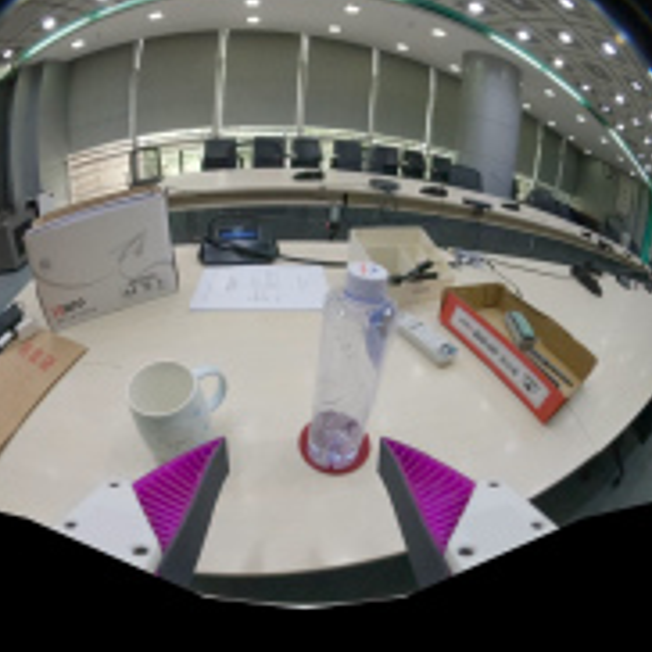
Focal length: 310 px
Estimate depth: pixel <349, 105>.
Its depth is about 438.6 cm.
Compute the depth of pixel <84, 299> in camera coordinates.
It's roughly 48.7 cm from the lens.
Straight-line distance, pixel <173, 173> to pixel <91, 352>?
Best guess: 478.7 cm.
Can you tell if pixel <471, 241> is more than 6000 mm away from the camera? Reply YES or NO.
NO
